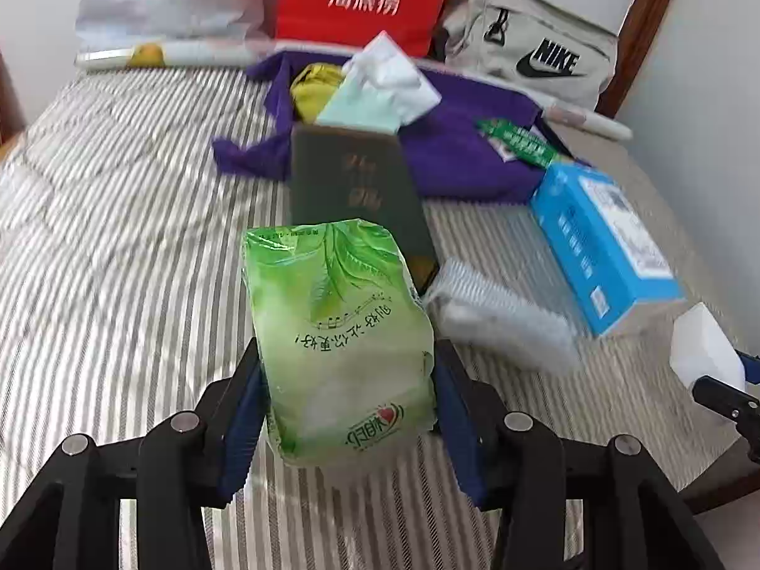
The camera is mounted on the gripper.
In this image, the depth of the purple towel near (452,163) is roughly 30.9 cm.
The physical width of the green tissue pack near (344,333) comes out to 5.0 cm.
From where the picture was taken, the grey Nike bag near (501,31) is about 47.5 cm away.
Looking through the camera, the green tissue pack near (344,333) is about 10.4 cm away.
